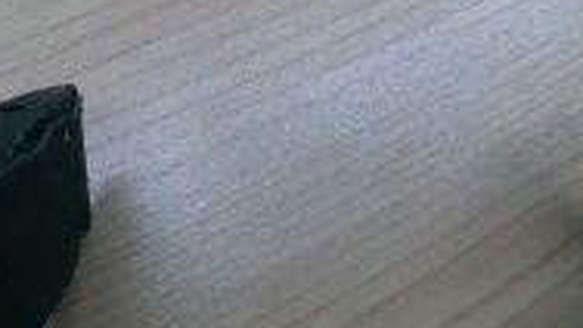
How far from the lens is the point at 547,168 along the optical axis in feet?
0.365

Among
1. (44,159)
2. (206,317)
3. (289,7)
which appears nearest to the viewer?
(44,159)

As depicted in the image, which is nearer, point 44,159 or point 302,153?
point 44,159

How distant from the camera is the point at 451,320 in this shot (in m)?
0.102

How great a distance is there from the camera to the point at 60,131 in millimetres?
82

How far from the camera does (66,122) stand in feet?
0.276

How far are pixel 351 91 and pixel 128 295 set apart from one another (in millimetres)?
49

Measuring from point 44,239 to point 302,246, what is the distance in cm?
4.0

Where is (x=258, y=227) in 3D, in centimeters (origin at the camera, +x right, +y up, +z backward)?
(-0.5, -1.0, -10.7)

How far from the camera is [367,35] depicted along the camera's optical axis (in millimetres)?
120

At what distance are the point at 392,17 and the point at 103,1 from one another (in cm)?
5.3

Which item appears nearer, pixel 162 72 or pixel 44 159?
pixel 44 159

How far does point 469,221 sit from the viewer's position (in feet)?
0.353

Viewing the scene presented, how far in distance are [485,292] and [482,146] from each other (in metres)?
0.024

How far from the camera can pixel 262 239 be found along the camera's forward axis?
0.106 meters

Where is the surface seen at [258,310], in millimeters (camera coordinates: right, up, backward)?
(-5, -21, -102)

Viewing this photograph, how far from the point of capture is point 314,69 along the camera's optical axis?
0.117 m

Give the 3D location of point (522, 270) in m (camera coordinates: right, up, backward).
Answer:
(0.035, -0.016, -0.105)

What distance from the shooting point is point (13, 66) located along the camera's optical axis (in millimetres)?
116

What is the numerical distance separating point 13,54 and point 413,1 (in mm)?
73

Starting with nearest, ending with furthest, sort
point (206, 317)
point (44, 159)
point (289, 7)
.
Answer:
point (44, 159), point (206, 317), point (289, 7)

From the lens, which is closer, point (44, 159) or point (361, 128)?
point (44, 159)

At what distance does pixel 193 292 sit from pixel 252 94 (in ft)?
0.113
